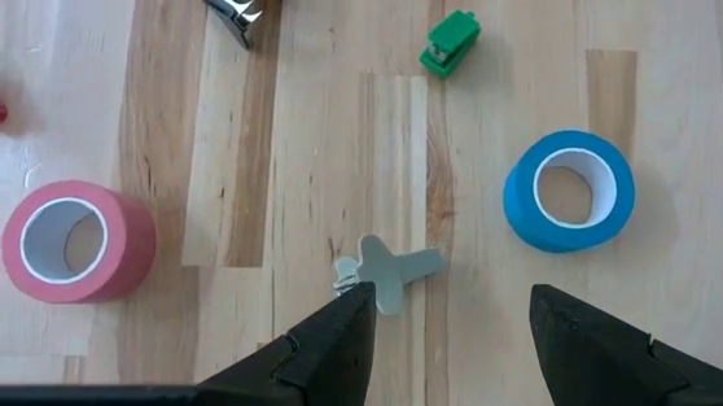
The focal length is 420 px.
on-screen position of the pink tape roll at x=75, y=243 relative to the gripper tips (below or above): above
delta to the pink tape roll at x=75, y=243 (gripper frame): 0.199m to the left; 0.025m down; 0.117m forward
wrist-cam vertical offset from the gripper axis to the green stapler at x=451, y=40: 0.079m up
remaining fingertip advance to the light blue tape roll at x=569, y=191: 0.136m
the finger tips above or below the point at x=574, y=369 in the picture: above
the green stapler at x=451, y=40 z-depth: 0.228m
